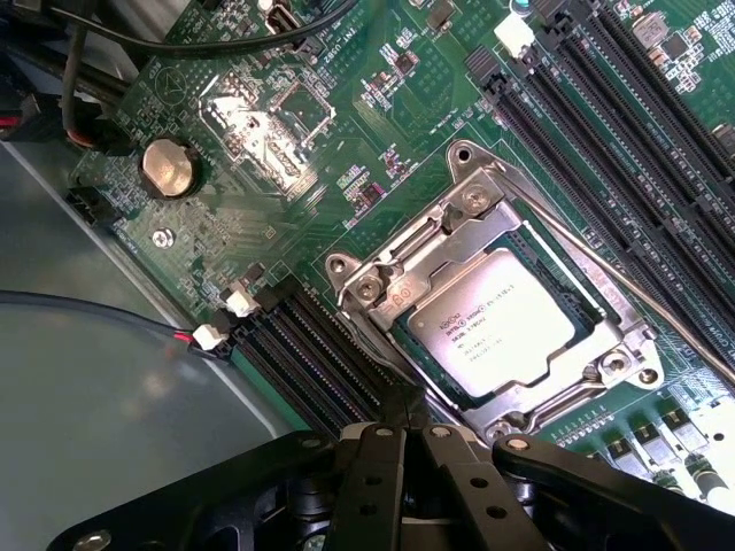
Query: Report the depth value at the socket @ (379, 281). Use millimeters. No need to be exact.
Result: 156 mm
Query: How far off is the thin lever @ (643, 297) from whoever took this picture? Use millimeters. No need to be exact.
Result: 138 mm
Query: Which has the larger depth value, pixel (650, 361) or pixel (457, 487)?
Result: Pixel (650, 361)
Query: Determine whether the cpu @ (490, 324) is positioned at a distance of less than 100 mm from the camera. Yes or no?
Result: No
Query: Depth of pixel (515, 162) from the viewer? Use millimeters. No need to be exact.
Result: 140 mm
Query: Distance from camera to pixel (672, 308) minus distance to pixel (78, 520): what is it? Use millimeters. No need to be exact.
Result: 27 mm
